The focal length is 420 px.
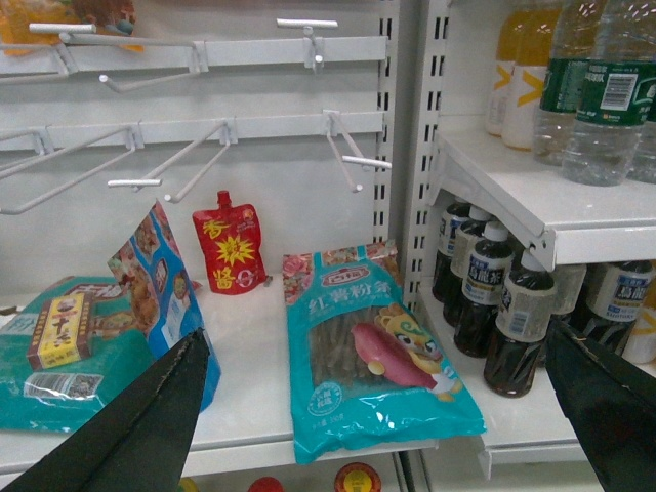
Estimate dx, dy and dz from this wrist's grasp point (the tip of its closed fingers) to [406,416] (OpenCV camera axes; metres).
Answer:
(0.066, 0.147, 0.334)

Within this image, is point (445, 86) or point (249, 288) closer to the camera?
point (445, 86)

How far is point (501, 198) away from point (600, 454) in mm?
384

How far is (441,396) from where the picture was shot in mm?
458

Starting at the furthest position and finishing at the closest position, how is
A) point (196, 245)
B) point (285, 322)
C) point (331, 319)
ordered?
point (196, 245) → point (285, 322) → point (331, 319)

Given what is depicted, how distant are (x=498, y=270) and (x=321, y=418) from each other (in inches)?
11.89

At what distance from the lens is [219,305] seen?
67.4 centimetres

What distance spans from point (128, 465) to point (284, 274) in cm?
65.4

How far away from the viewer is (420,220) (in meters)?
0.745

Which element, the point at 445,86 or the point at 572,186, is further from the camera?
the point at 445,86

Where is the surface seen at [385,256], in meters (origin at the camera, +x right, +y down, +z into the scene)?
(0.088, 0.001, 0.729)

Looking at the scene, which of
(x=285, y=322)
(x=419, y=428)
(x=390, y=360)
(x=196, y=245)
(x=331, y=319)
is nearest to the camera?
(x=419, y=428)

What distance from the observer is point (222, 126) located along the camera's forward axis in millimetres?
589

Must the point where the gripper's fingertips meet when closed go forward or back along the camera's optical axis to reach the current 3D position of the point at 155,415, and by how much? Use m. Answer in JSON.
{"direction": "back", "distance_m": 0.026}

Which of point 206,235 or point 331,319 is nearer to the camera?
point 331,319

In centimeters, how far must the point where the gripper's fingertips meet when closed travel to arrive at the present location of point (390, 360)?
40.7

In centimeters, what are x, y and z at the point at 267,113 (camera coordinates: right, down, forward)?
(-10.2, -21.2, 61.2)

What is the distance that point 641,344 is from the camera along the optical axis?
0.589 meters

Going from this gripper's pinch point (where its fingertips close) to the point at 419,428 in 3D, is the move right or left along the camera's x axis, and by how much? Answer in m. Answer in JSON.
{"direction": "right", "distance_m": 0.079}

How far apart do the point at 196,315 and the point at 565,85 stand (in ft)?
1.645

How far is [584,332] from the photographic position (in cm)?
58.4

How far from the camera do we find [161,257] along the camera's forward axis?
45.1 centimetres

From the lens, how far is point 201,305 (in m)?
0.674

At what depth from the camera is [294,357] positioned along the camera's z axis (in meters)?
0.538

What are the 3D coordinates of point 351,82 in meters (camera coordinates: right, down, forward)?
(0.023, -0.258, 0.612)

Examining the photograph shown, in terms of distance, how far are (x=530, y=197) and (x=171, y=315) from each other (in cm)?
39.1

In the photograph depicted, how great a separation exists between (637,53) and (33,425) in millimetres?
704
